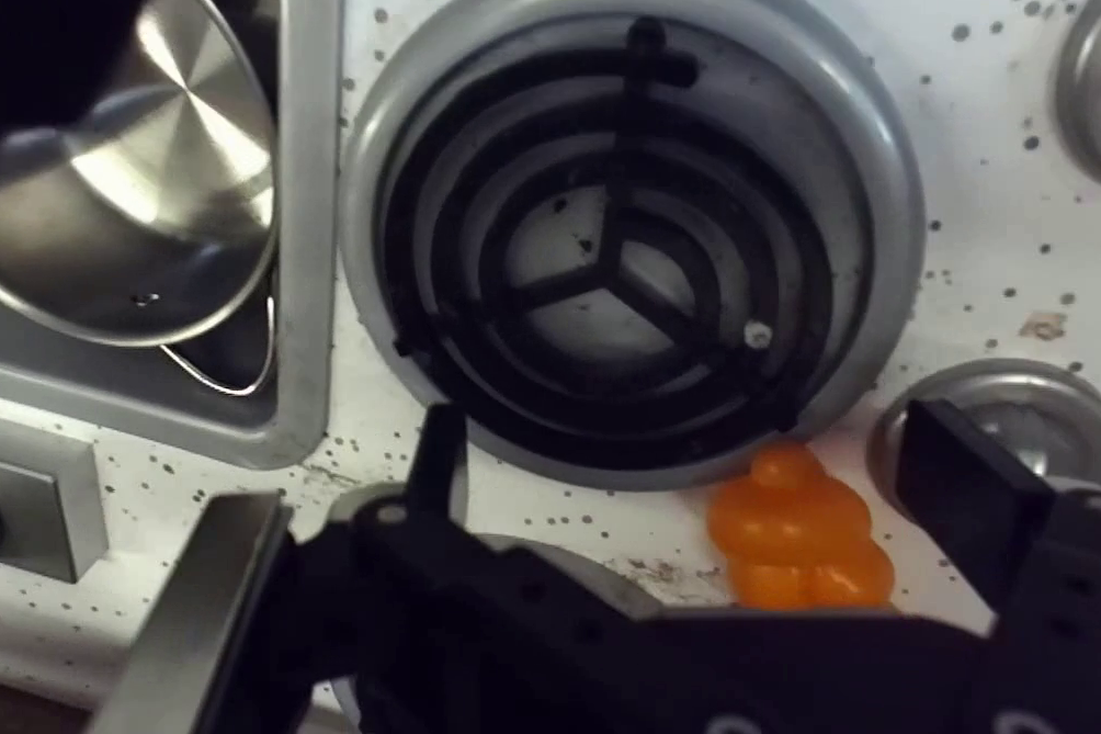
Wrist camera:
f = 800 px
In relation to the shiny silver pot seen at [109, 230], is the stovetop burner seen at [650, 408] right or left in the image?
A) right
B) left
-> A
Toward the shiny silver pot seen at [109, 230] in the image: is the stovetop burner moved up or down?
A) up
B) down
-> A
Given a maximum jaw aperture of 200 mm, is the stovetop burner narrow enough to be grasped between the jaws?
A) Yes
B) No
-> A
